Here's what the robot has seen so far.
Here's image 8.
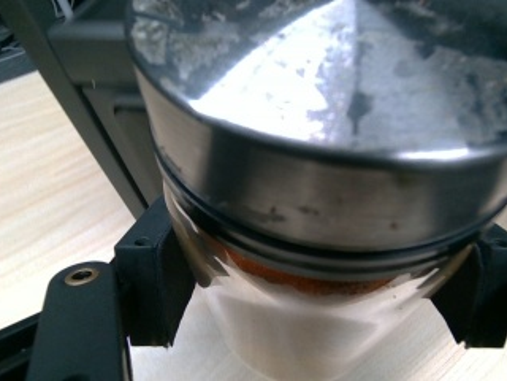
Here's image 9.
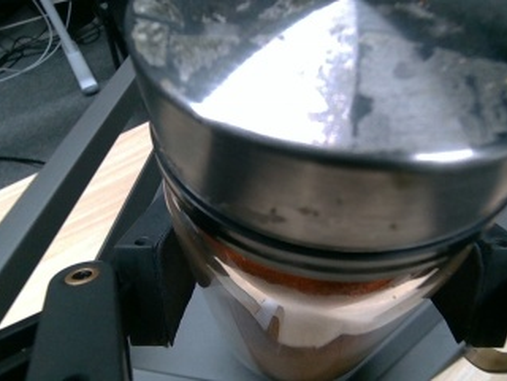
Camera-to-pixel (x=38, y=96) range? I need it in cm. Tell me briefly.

155.6 cm or so.

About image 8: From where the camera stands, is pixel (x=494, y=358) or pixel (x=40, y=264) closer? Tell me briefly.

That's pixel (x=494, y=358).

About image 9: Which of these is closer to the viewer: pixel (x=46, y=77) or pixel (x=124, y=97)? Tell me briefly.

Looks like pixel (x=124, y=97).

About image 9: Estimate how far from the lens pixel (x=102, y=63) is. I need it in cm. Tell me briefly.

It's about 160.7 cm away.

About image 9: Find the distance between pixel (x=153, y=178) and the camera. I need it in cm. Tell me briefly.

Approximately 19.3 cm.

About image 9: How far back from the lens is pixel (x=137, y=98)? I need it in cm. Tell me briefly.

Somewhere near 16.3 cm.

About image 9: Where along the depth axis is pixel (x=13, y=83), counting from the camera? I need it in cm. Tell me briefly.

Maybe 163.3 cm.

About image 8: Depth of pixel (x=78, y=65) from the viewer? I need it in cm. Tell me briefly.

Depth: 13.3 cm.

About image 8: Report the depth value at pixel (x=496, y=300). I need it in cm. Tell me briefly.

It's 6.9 cm away.

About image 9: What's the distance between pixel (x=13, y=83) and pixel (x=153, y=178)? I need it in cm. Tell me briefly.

That's roughly 184.0 cm.

